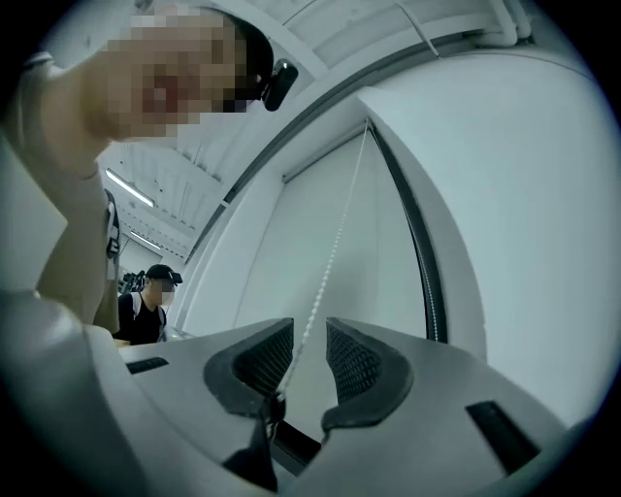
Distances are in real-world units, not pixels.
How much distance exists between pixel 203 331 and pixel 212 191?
1721 millimetres

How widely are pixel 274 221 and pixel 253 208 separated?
6.10 inches

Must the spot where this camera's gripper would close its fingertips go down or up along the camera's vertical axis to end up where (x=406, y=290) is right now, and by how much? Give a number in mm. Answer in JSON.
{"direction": "down", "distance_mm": 42}

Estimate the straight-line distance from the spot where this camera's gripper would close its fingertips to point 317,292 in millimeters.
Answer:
350

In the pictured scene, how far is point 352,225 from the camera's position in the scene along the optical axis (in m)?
0.479

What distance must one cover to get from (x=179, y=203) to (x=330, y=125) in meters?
2.832

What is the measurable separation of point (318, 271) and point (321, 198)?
0.378 meters

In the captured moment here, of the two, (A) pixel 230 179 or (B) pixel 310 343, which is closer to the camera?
(B) pixel 310 343

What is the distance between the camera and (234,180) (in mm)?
1398

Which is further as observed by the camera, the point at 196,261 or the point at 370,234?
the point at 196,261

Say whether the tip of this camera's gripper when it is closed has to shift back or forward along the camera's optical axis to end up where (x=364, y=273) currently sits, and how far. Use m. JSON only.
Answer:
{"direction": "forward", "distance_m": 0.267}

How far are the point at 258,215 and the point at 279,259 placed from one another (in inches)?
15.06

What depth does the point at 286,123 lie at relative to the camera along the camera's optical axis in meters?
0.882

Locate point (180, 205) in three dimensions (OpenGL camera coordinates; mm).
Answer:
(-2353, 791, -2176)

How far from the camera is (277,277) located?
62.8 centimetres

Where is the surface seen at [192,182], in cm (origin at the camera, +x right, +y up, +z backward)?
(-142.3, 80.5, -145.9)

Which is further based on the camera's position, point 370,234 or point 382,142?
point 382,142

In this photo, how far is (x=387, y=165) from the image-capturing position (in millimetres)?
481

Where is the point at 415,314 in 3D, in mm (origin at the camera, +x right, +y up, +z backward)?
(223, -137, -247)

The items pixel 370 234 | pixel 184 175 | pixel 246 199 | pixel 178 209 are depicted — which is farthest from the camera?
pixel 178 209

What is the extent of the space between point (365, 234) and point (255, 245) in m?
0.625

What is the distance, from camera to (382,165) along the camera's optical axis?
50.7cm

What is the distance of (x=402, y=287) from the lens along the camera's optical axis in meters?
0.291

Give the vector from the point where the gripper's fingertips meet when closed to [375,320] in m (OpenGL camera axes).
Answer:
(0.161, -0.113, -0.189)

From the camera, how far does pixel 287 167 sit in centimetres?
110.6

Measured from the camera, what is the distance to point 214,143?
1212 mm

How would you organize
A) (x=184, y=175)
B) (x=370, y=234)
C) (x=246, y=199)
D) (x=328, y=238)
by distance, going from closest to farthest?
1. (x=370, y=234)
2. (x=328, y=238)
3. (x=246, y=199)
4. (x=184, y=175)
